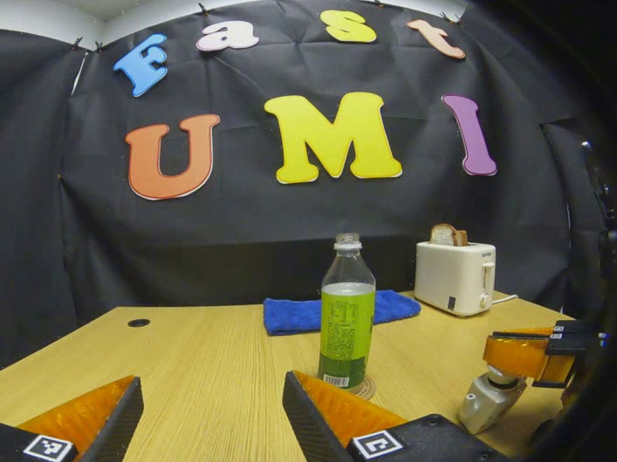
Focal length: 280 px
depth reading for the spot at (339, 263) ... 29.0 cm
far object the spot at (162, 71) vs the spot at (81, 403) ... the spot at (162, 71)
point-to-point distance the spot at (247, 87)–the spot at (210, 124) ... 17.8 cm
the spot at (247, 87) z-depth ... 72.8 cm
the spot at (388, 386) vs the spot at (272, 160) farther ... the spot at (272, 160)
